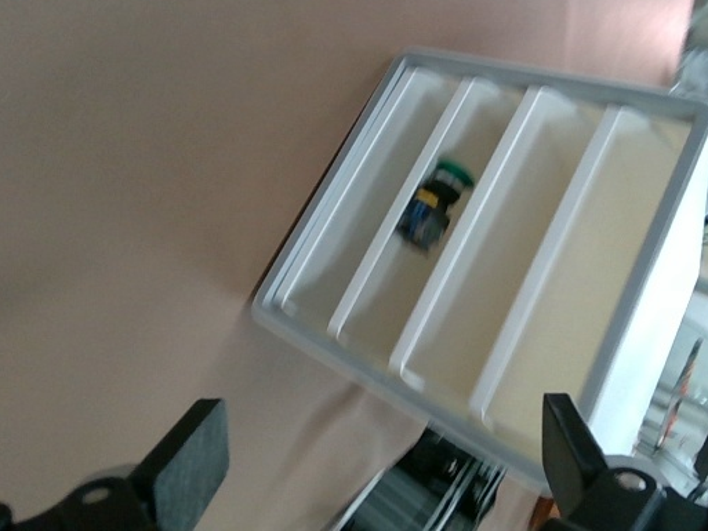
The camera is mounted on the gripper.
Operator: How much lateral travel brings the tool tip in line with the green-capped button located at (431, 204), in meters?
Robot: 0.018 m to the right.
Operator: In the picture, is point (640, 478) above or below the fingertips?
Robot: Below.
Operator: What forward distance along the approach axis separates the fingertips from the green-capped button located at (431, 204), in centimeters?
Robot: 28.6 cm.
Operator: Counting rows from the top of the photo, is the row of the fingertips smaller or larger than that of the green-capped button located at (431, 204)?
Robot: Larger.
